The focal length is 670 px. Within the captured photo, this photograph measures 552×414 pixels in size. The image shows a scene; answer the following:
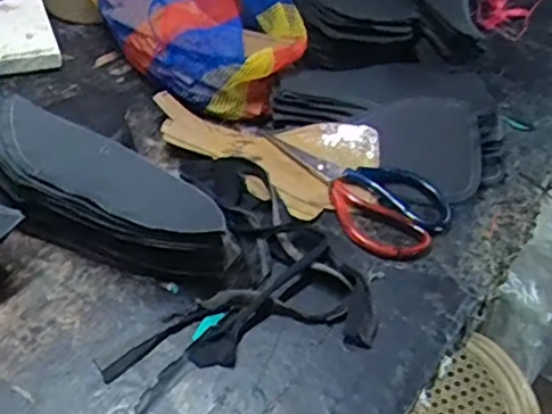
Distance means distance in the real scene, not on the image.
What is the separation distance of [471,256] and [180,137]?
29.0 centimetres

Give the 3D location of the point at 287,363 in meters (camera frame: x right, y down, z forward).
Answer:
(0.008, 0.116, 0.492)

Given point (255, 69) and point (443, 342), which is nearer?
point (443, 342)

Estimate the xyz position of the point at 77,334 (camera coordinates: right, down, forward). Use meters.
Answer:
(-0.147, 0.095, 0.491)

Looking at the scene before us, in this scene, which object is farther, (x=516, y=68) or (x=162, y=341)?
(x=516, y=68)

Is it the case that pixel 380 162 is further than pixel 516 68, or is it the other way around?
pixel 516 68

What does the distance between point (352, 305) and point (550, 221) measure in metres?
0.821

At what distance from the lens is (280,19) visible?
0.687 m

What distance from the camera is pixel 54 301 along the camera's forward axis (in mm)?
510

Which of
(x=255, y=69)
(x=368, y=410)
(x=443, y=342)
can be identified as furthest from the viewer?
(x=255, y=69)

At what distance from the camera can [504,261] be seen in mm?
596

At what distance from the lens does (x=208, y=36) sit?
0.694 meters

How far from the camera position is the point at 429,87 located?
2.221ft

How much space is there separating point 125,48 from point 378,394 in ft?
1.509

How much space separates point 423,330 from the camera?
0.530 metres

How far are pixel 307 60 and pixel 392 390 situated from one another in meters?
0.401

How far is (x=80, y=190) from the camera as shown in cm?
50.9

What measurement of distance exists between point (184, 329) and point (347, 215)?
0.623 feet

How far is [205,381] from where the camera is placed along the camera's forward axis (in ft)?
1.548

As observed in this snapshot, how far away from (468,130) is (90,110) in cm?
37.7

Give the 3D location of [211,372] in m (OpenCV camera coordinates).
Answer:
(-0.047, 0.119, 0.477)

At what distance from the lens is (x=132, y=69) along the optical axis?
735 millimetres

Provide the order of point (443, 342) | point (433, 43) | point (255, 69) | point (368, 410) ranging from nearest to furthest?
point (368, 410) → point (443, 342) → point (255, 69) → point (433, 43)
